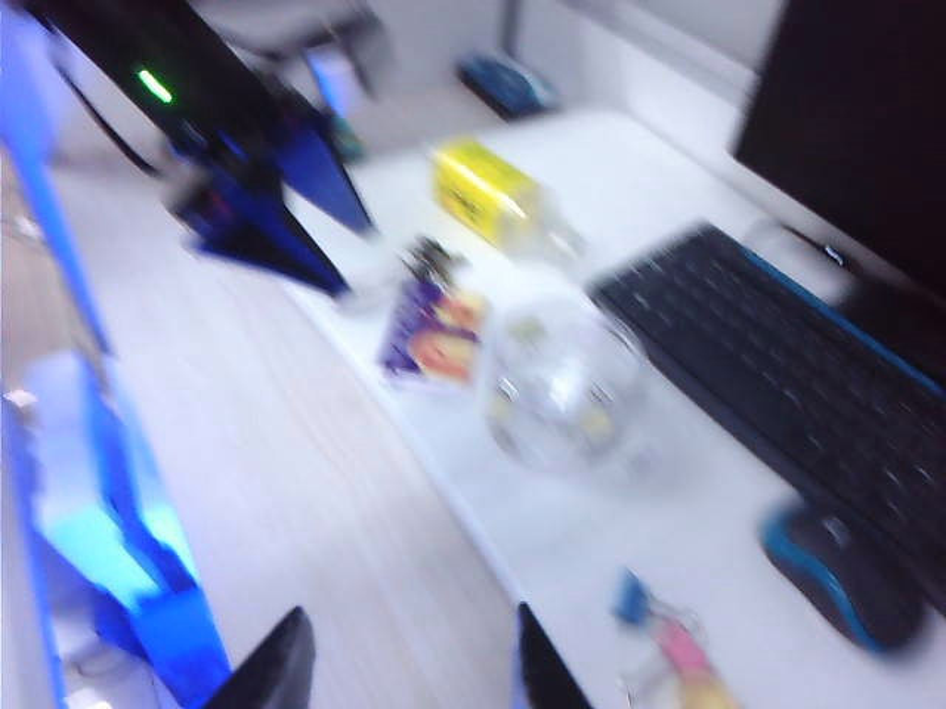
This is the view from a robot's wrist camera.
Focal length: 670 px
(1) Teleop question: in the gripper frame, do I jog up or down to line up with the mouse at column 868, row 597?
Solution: down
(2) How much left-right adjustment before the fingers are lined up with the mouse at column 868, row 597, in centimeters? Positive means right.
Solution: 21.7
